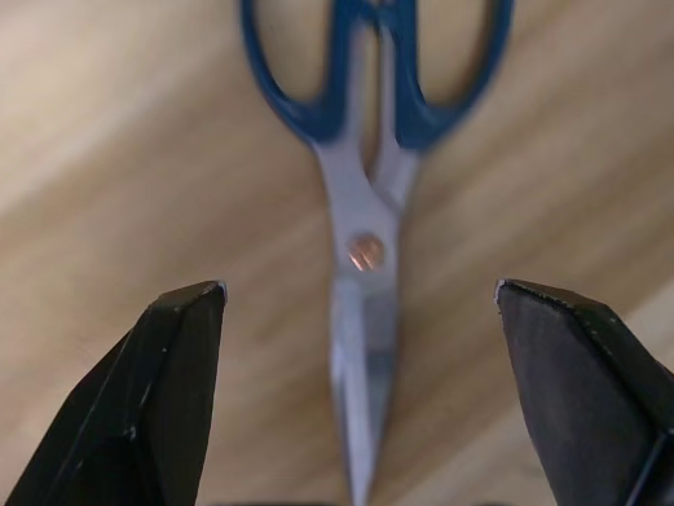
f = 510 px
the spot at pixel (184, 311) z distance from camera: 0.080m
distance from camera to the spot at pixel (484, 231): 0.155m
distance from camera to the spot at pixel (380, 109): 0.148m
camera-nearest of the spot at pixel (503, 285) and the spot at pixel (660, 181): the spot at pixel (503, 285)
estimated depth of the spot at pixel (201, 269): 0.153m
the spot at pixel (430, 106) observed depth: 0.148m
true distance the spot at pixel (503, 285) to the spot at pixel (430, 106): 0.064m
